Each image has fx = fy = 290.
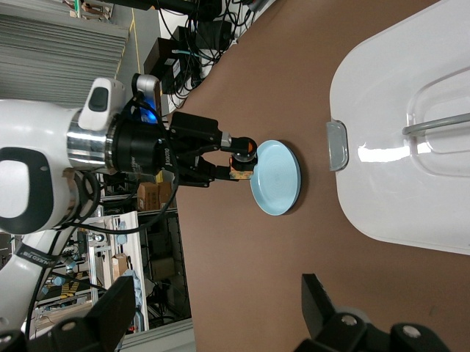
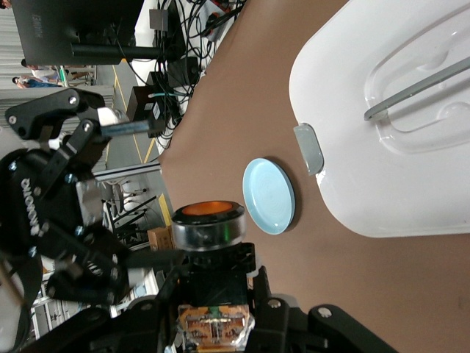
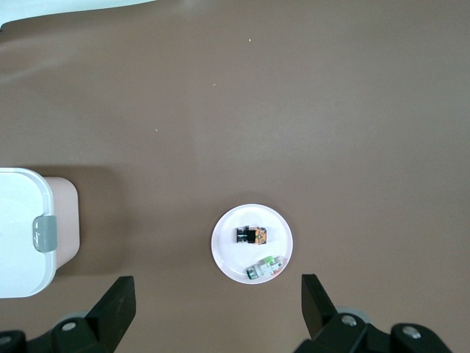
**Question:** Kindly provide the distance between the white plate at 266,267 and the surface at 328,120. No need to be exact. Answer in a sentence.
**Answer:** The distance is about 0.36 metres.

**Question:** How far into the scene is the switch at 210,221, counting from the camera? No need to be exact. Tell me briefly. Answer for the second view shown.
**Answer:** 0.13 metres from the camera.

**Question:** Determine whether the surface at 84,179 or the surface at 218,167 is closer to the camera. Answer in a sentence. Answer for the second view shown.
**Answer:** The surface at 84,179 is in front.

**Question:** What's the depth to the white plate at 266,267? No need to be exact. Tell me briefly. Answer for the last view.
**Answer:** Around 0.63 metres.

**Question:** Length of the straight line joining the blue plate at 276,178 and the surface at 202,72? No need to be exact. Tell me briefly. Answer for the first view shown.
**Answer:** Looks like 0.56 metres.

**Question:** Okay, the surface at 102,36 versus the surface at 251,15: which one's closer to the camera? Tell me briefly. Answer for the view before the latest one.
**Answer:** The surface at 251,15, it seems.

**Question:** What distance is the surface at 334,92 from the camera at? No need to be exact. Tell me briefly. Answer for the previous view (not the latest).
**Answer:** 0.31 metres or so.

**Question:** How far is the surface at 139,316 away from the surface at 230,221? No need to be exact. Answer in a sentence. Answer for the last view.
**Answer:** I'd say 0.32 metres.

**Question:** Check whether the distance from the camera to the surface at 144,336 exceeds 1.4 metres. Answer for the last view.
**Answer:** no

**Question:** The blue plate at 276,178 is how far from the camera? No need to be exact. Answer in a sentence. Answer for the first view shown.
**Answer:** It's about 0.70 metres away.

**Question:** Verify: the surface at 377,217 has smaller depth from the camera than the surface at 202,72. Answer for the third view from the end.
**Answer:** yes

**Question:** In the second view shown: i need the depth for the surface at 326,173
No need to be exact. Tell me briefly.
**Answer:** About 0.34 metres from the camera.

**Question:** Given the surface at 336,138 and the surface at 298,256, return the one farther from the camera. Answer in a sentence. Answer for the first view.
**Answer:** The more distant is the surface at 298,256.

